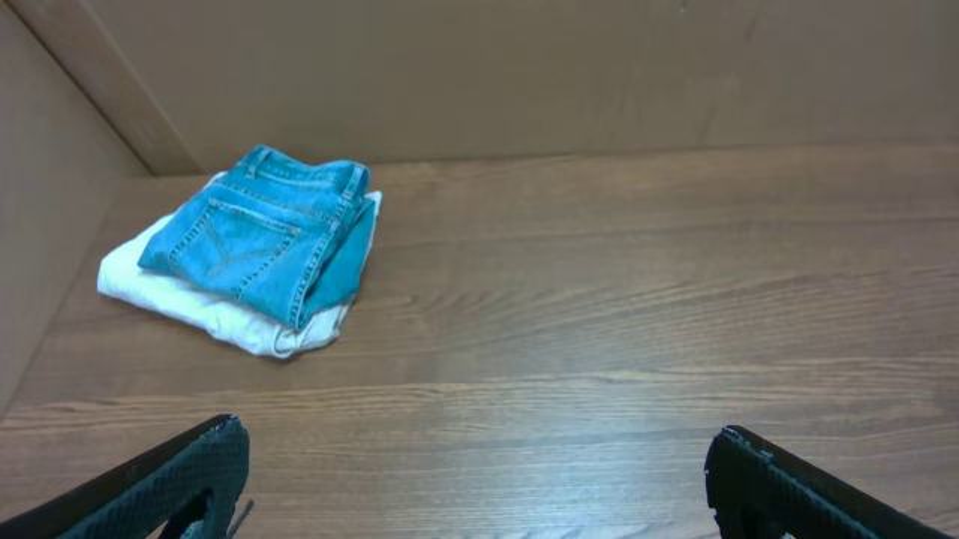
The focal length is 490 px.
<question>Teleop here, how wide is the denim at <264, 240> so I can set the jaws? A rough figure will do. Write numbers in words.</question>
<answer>Twenty-four centimetres</answer>
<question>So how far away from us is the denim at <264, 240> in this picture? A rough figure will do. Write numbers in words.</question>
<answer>Sixty centimetres</answer>
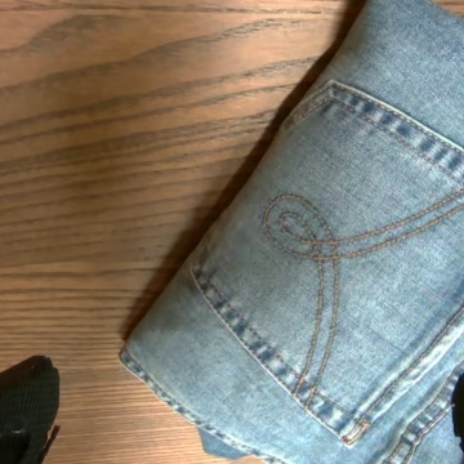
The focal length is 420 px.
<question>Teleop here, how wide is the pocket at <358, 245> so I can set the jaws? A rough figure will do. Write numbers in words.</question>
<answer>Twelve centimetres</answer>
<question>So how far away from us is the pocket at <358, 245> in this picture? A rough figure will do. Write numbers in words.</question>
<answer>Eighteen centimetres</answer>
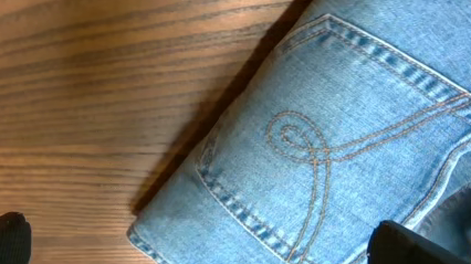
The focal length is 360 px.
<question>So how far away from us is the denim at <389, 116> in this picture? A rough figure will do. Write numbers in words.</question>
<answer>Eighteen centimetres</answer>
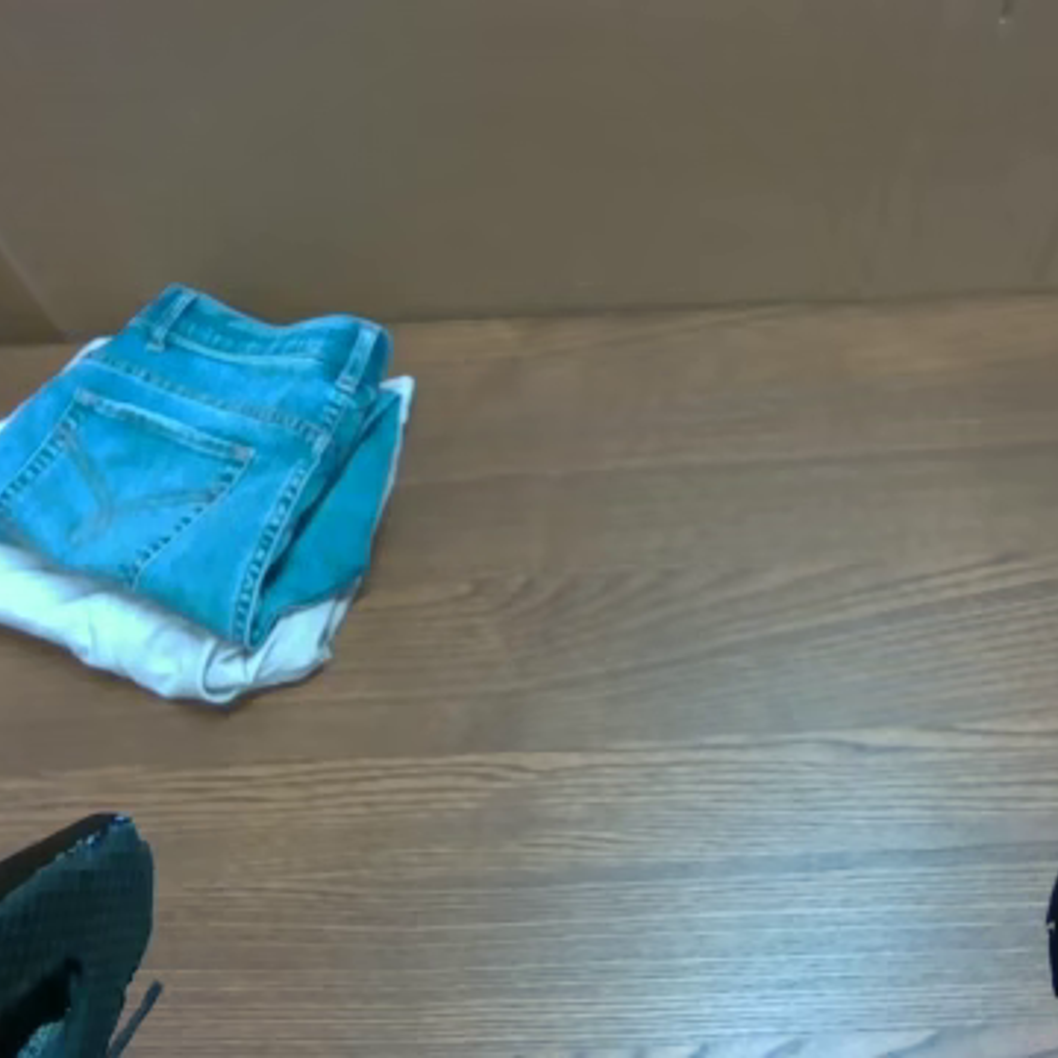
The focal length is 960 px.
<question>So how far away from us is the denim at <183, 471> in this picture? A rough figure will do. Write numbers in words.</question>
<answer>Sixty centimetres</answer>
